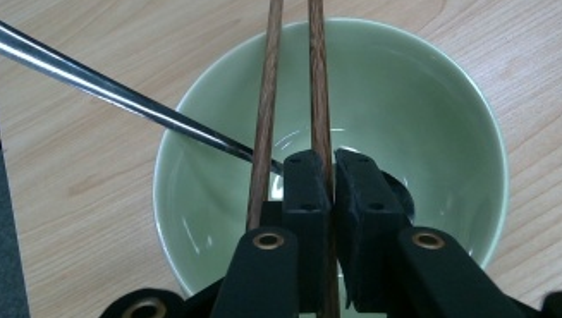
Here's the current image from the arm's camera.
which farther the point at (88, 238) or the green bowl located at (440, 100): The point at (88, 238).
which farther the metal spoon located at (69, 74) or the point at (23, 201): The point at (23, 201).
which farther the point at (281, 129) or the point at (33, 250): The point at (33, 250).
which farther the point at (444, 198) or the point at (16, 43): The point at (444, 198).
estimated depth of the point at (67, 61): 128 millimeters.
